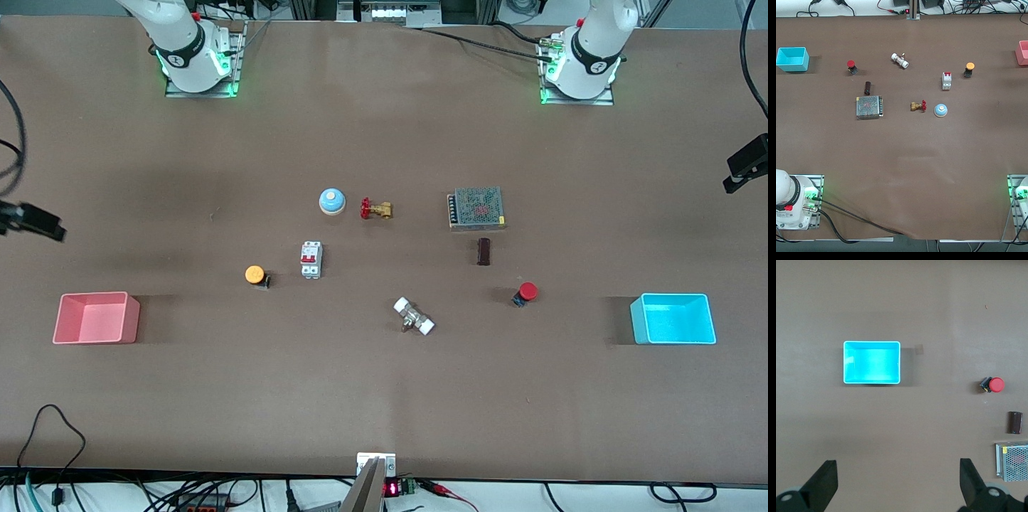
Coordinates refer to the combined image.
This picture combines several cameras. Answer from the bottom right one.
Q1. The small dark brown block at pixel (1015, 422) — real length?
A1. 6.4 centimetres

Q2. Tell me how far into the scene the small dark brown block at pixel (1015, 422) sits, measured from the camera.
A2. 58.5 centimetres

